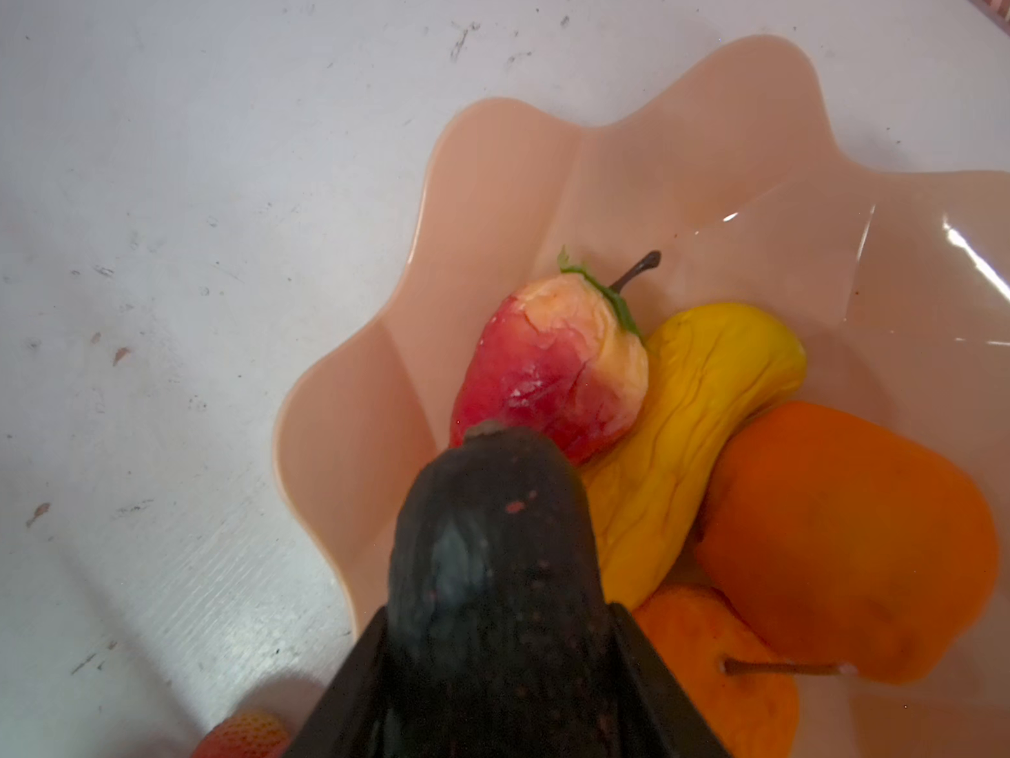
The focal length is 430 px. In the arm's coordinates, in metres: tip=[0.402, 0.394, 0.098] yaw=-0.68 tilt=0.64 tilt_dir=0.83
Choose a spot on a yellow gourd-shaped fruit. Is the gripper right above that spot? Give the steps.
Yellow gourd-shaped fruit: at (690, 426)
Spot straight below the gripper: (490, 629)
Error right in the image ≈ 0.064 m
Error up in the image ≈ 0.043 m
Image right, in the arm's axes = (cos(yaw), sin(yaw)) = (cos(-0.68), sin(-0.68)) = (0.778, -0.629)
Image up, in the arm's axes = (-sin(yaw), cos(yaw)) = (0.629, 0.778)
Move = error right × image right + error up × image up = 0.064 × (0.778, -0.629) + 0.043 × (0.629, 0.778) = (0.077, -0.007) m
New position = tip + move = (0.402, 0.394) + (0.077, -0.007) = (0.479, 0.387) m
Length of the move = √(0.077² + (-0.007)²) = 0.077 m
Lined up (within 0.02 m)? 0.077 ≥ 0.02, so no
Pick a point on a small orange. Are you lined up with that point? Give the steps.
Small orange: at (711, 667)
Spot straight below the gripper: (490, 629)
Error right in the image ≈ 0.065 m
Error up in the image ≈ -0.021 m
Image right, in the arm's axes = (cos(yaw), sin(yaw)) = (cos(-0.68), sin(-0.68)) = (0.778, -0.629)
Image up, in the arm's axes = (-sin(yaw), cos(yaw)) = (0.629, 0.778)
Move = error right × image right + error up × image up = 0.065 × (0.778, -0.629) + (-0.021) × (0.629, 0.778) = (0.037, -0.057) m
New position = tip + move = (0.402, 0.394) + (0.037, -0.057) = (0.439, 0.337) m
Length of the move = √(0.037² + (-0.057)²) = 0.068 m
Lined up (within 0.02 m)? 0.068 ≥ 0.02, so no
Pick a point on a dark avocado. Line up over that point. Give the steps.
Dark avocado: at (488, 545)
Spot straight below the gripper: (490, 629)
Error right in the image ≈ -0.001 m
Error up in the image ≈ 0.021 m
Image right, in the arm's axes = (cos(yaw), sin(yaw)) = (cos(-0.68), sin(-0.68)) = (0.778, -0.629)
Image up, in the arm's axes = (-sin(yaw), cos(yaw)) = (0.629, 0.778)
Move = error right × image right + error up × image up = -0.001 × (0.778, -0.629) + 0.021 × (0.629, 0.778) = (0.012, 0.017) m
New position = tip + move = (0.402, 0.394) + (0.012, 0.017) = (0.414, 0.411) m
Length of the move = √(0.012² + 0.017²) = 0.021 m
Lined up before moving (within 0.02 m)? 0.021 ≥ 0.02, so no
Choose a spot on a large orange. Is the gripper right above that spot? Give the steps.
Large orange: at (839, 532)
Spot straight below the gripper: (490, 629)
Error right in the image ≈ 0.093 m
Error up in the image ≈ 0.015 m
Image right, in the arm's axes = (cos(yaw), sin(yaw)) = (cos(-0.68), sin(-0.68)) = (0.778, -0.629)
Image up, in the arm's axes = (-sin(yaw), cos(yaw)) = (0.629, 0.778)
Move = error right × image right + error up × image up = 0.093 × (0.778, -0.629) + 0.015 × (0.629, 0.778) = (0.082, -0.047) m
New position = tip + move = (0.402, 0.394) + (0.082, -0.047) = (0.484, 0.347) m
Length of the move = √(0.082² + (-0.047)²) = 0.095 m
Lined up (within 0.02 m)? 0.095 ≥ 0.02, so no
